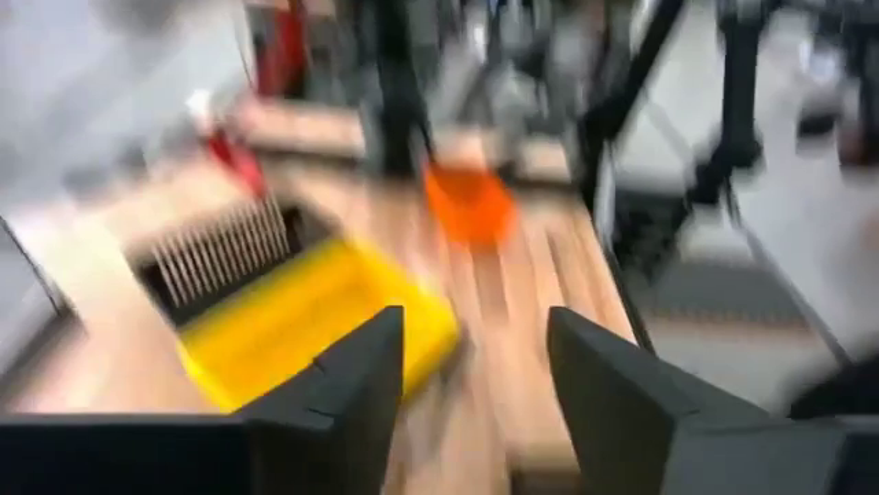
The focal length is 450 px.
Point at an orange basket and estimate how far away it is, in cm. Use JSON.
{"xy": [469, 197], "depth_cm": 78.1}
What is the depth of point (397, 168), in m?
0.797
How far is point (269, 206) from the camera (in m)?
0.420
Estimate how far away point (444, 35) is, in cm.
47.4
